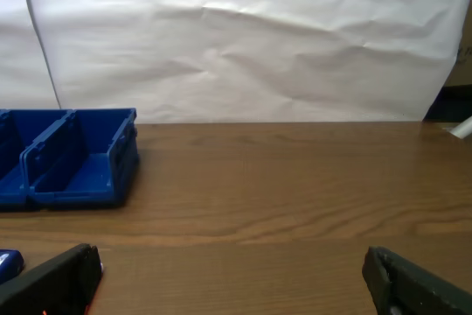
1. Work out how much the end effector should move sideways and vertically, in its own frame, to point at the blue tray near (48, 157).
left: 0.246 metres; down: 0.098 metres
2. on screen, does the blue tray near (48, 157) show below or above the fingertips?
above
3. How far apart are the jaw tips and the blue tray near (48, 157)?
roughly 0.363 metres
